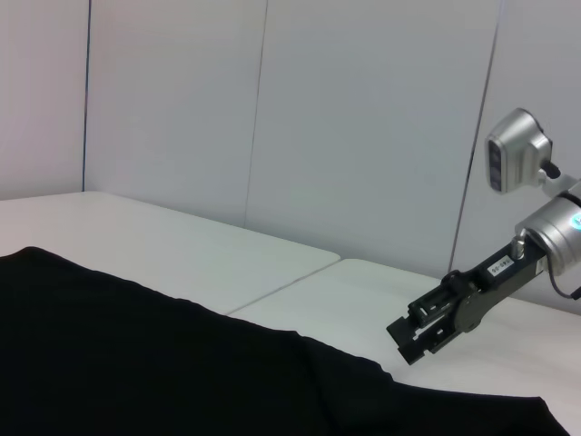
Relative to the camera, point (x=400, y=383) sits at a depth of 48.3 centimeters.
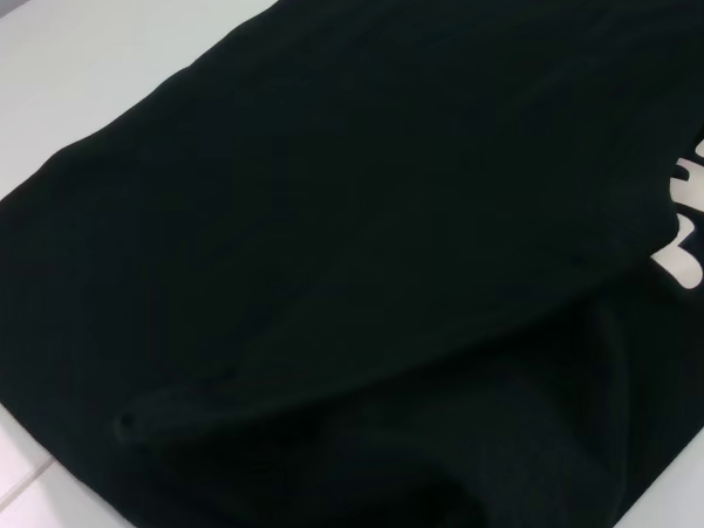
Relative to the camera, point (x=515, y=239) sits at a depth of 29.8 centimeters.
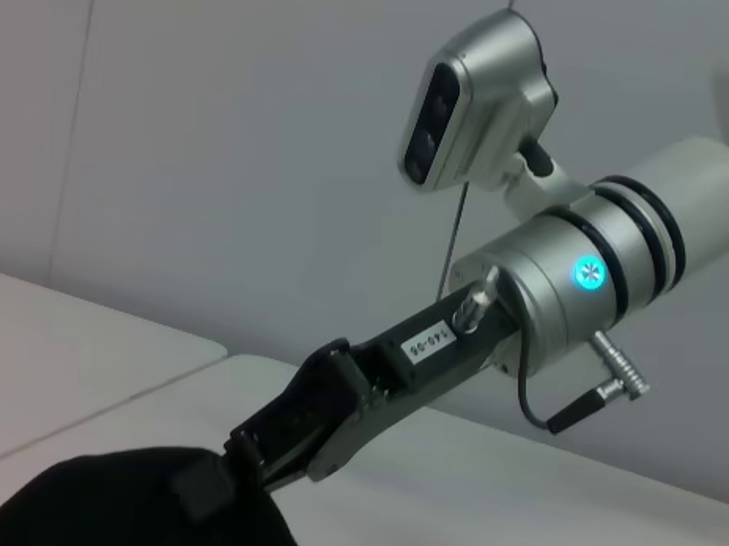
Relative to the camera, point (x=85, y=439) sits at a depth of 61.3 centimeters.
